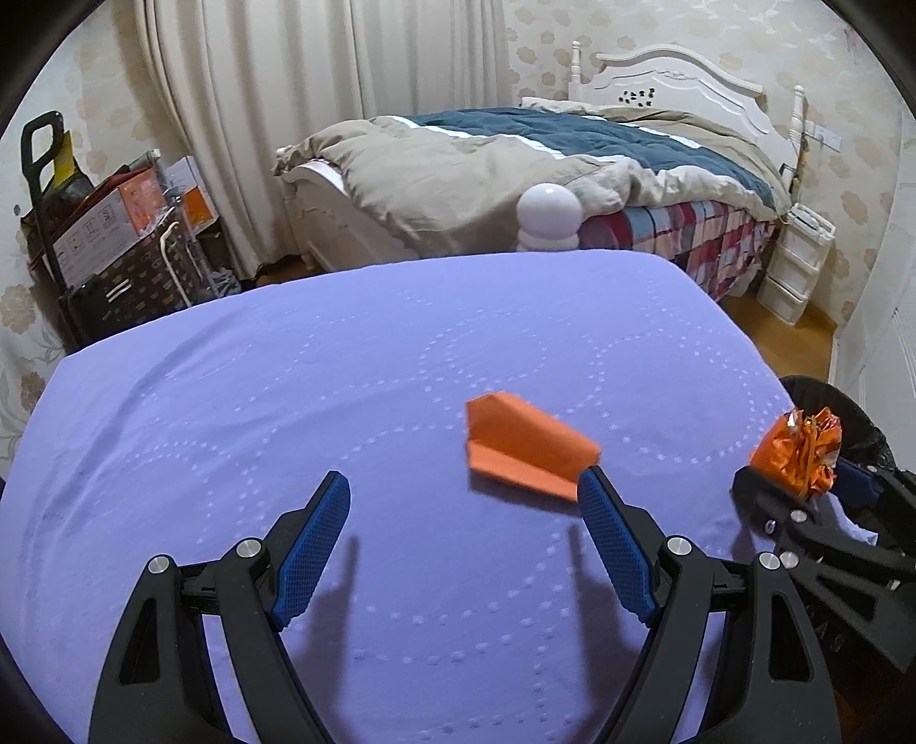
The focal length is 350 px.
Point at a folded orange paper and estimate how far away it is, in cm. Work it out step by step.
Location: (527, 452)
Edges: (466, 425), (594, 465)
Span in the image = √((594 - 466)² + (465 - 425)²) = 134 px
Real span ≈ 5.5 cm
Depth = focal length · real span / span in the image = 350 · 5.5 / 134 = 14.4 cm
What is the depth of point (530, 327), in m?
0.204
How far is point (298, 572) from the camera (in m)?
0.069
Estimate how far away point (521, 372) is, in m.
0.180
